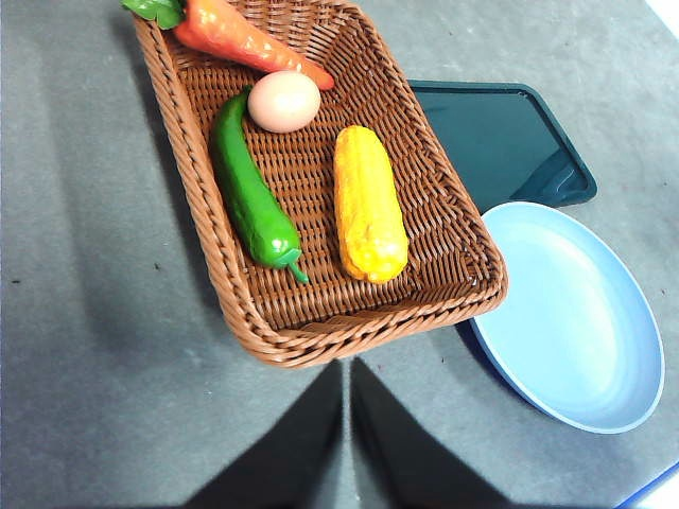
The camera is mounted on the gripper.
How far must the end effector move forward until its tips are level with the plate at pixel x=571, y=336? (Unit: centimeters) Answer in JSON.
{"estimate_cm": 26.3}
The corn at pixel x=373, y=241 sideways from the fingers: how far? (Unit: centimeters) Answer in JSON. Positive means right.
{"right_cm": 1.6}
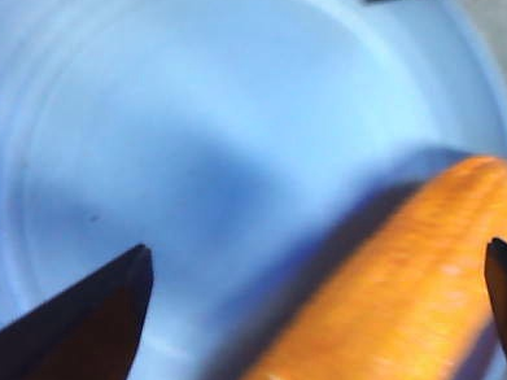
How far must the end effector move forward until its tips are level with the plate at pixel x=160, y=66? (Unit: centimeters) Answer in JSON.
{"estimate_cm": 10.7}
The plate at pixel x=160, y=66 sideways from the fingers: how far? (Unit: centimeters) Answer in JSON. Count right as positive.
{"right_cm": -6.1}
